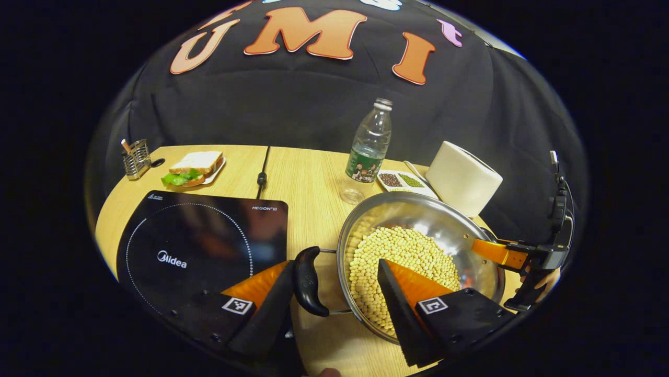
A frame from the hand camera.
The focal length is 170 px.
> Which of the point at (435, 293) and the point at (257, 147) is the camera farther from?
The point at (257, 147)
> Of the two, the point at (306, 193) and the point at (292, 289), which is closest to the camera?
The point at (292, 289)
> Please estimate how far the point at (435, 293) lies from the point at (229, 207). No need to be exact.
~24 cm
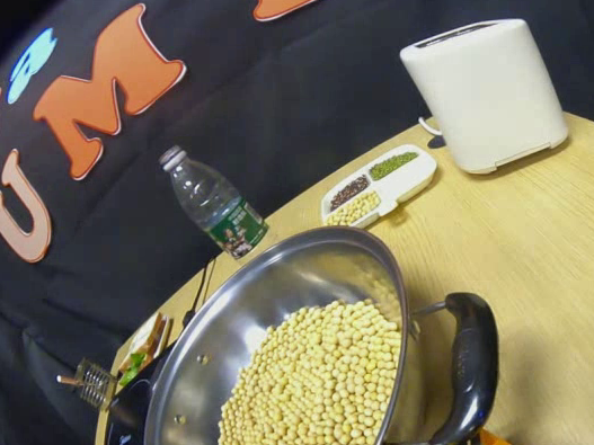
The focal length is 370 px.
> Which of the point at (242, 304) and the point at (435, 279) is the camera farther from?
The point at (242, 304)
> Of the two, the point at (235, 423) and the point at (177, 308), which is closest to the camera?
The point at (235, 423)
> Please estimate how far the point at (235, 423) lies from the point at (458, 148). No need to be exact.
~33 cm
